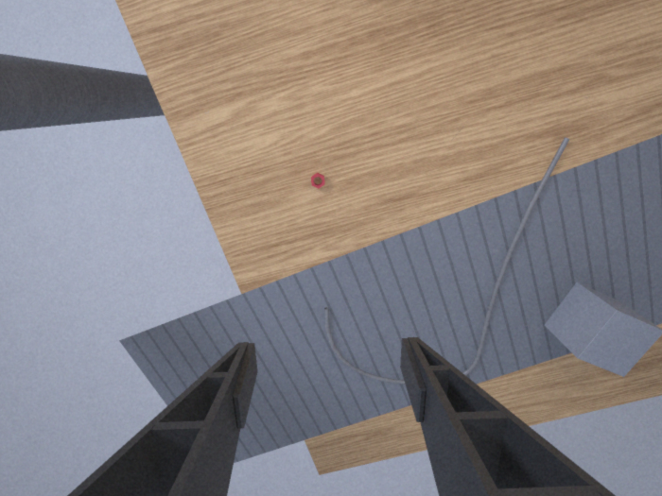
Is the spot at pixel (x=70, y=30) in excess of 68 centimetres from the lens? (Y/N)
Y
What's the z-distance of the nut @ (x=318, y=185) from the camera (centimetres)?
36
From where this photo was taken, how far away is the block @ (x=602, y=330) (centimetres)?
37
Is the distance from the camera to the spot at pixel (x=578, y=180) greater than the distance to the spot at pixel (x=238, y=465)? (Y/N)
N
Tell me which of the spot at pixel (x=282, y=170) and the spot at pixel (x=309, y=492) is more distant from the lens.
spot at pixel (x=309, y=492)
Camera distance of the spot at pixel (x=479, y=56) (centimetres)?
33
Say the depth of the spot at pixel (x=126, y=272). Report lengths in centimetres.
140
